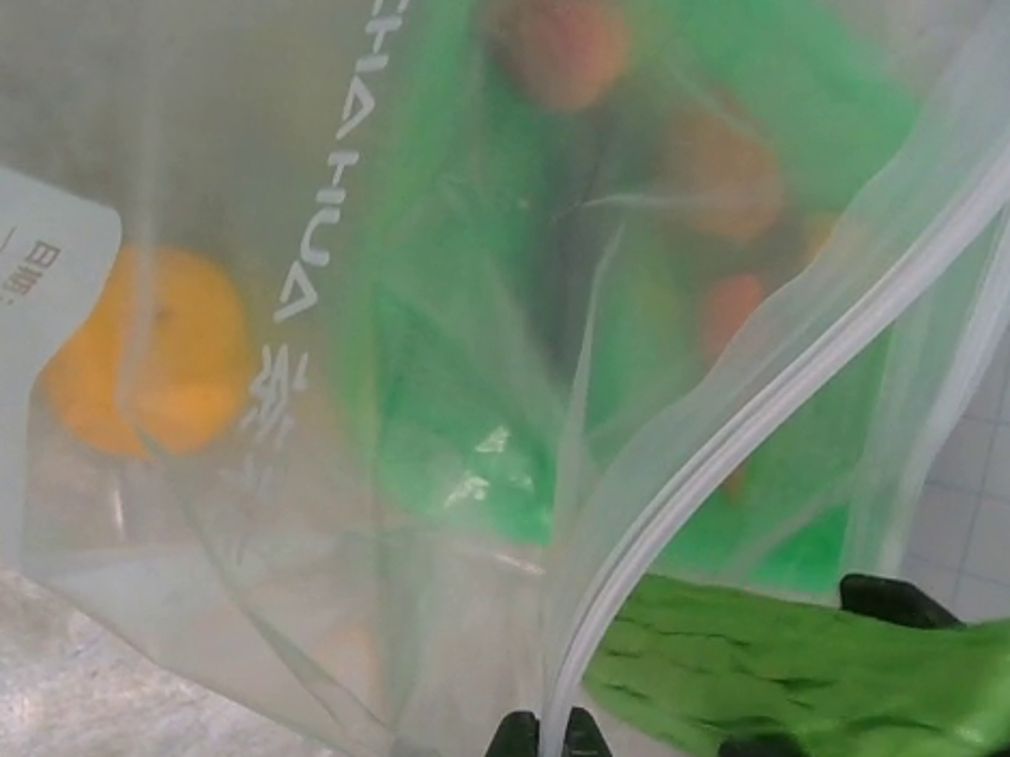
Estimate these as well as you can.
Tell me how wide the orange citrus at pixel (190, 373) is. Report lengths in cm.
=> 6.3
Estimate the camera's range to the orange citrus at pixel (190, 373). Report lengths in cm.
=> 32.9
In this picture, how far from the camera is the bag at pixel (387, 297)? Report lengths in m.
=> 0.353
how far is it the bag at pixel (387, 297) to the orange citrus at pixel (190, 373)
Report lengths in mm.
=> 84
